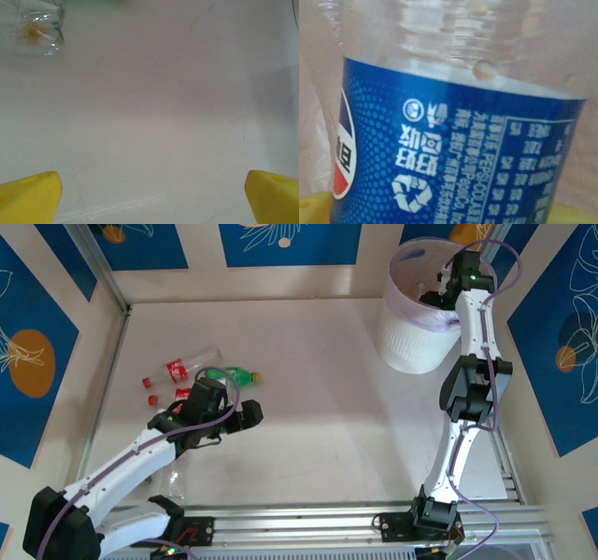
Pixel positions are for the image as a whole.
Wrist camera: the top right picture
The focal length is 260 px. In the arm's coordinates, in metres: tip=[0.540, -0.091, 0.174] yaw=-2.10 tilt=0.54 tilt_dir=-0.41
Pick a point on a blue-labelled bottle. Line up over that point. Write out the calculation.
Blue-labelled bottle: pixel (454, 171)
Spot straight below the gripper: (422, 205)
Gap right in the image ~ 0.009 m
Gap up in the image ~ 0.018 m
Image right, in the arm's axes = (cos(yaw), sin(yaw)) = (cos(-2.10), sin(-2.10)) = (-0.505, -0.863)
Image up, in the arm's axes = (-sin(yaw), cos(yaw)) = (0.863, -0.505)
Move = gap right * image right + gap up * image up = 0.009 * (-0.505, -0.863) + 0.018 * (0.863, -0.505) = (0.011, -0.017) m
New position = tip + move = (0.540, -0.091) + (0.011, -0.017) = (0.551, -0.108) m
Distance to move = sqrt(0.011**2 + (-0.017)**2) = 0.02025 m
Lined up to begin with (within 0.02 m)? 0.02025 >= 0.02, so no
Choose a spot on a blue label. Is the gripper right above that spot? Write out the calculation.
Blue label: pixel (473, 171)
Spot straight below the gripper: (422, 205)
Gap right in the image ~ 0.014 m
Gap up in the image ~ 0.018 m
Image right, in the arm's axes = (cos(yaw), sin(yaw)) = (cos(-2.10), sin(-2.10)) = (-0.505, -0.863)
Image up, in the arm's axes = (-sin(yaw), cos(yaw)) = (0.863, -0.505)
Move = gap right * image right + gap up * image up = 0.014 * (-0.505, -0.863) + 0.018 * (0.863, -0.505) = (0.008, -0.021) m
New position = tip + move = (0.540, -0.091) + (0.008, -0.021) = (0.548, -0.112) m
Distance to move = sqrt(0.008**2 + (-0.021)**2) = 0.022 m
Lined up (within 0.02 m)? 0.022 >= 0.02, so no
